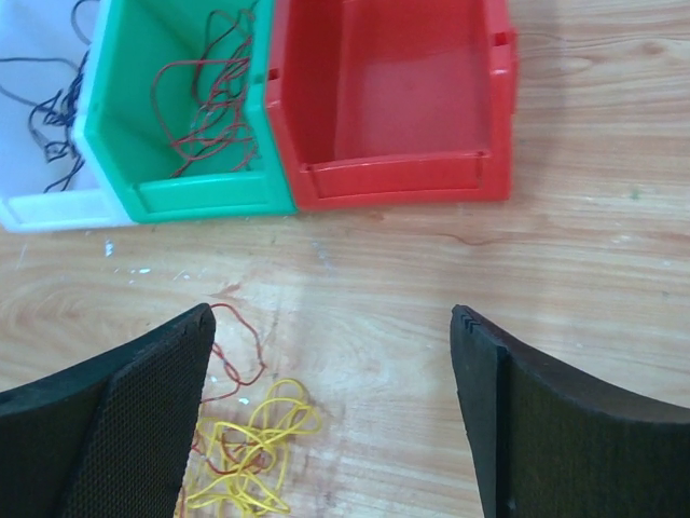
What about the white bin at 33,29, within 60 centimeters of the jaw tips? yes
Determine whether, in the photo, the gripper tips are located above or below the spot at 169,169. below
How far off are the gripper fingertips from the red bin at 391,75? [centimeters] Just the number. 21
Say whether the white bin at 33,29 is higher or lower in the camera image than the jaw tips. higher
